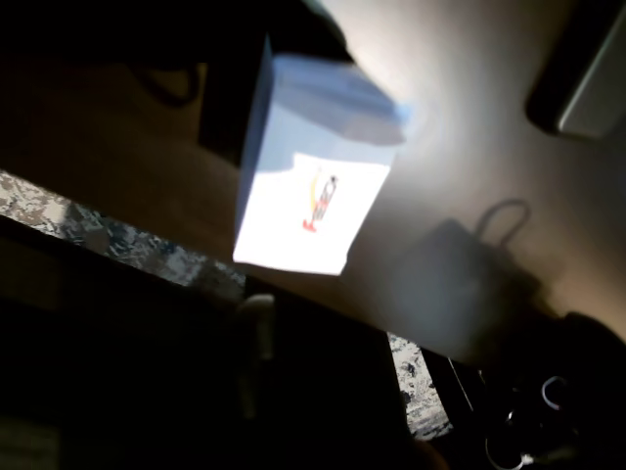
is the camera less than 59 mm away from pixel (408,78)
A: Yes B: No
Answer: B
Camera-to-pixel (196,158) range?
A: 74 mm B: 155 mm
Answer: B
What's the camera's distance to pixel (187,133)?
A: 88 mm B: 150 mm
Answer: B
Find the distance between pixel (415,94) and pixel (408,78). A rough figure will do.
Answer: 9 mm
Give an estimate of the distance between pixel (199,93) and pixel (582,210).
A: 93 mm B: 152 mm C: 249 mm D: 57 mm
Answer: C
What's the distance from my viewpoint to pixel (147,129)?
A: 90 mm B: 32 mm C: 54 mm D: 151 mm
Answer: D
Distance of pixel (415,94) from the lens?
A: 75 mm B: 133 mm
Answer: B
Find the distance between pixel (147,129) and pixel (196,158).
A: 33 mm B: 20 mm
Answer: A
